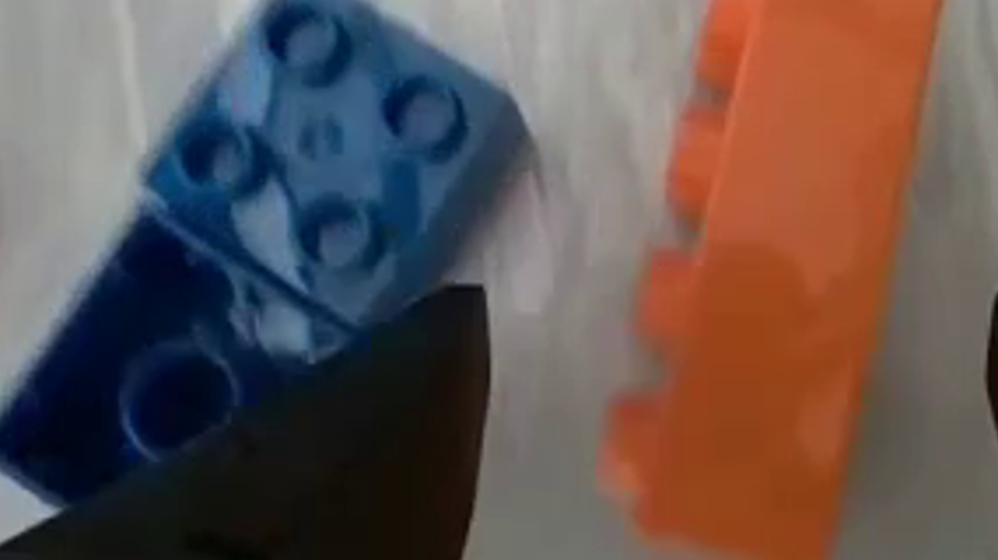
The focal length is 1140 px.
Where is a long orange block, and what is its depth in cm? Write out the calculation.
Pixel: (793, 159)
Edges: (702, 229), (889, 272)
Apparent span = sqrt((889 - 702)^2 + (272 - 229)^2) = 192 px
True span: about 1.9 cm
Distance = focal length * true span / apparent span = 1140 * 1.9 / 192 = 11.3 cm
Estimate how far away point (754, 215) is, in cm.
11.4
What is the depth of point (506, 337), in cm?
14.6
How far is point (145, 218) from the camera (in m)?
0.124
